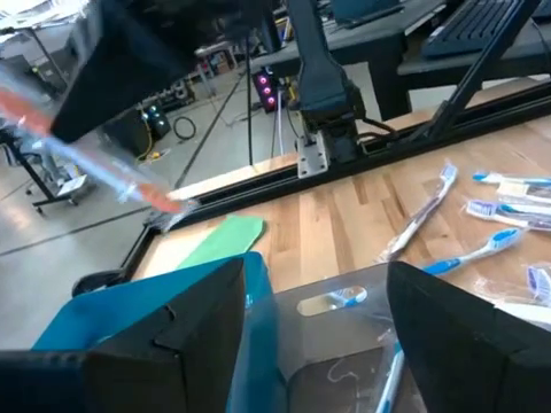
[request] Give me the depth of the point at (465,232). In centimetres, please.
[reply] about 40 centimetres
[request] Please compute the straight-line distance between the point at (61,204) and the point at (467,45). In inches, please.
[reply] about 173 inches
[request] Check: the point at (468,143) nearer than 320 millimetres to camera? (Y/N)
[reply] N
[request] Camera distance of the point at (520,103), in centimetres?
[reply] about 57 centimetres
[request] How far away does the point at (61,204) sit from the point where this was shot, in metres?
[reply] about 4.11 metres
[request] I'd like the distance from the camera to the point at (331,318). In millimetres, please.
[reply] about 363 millimetres
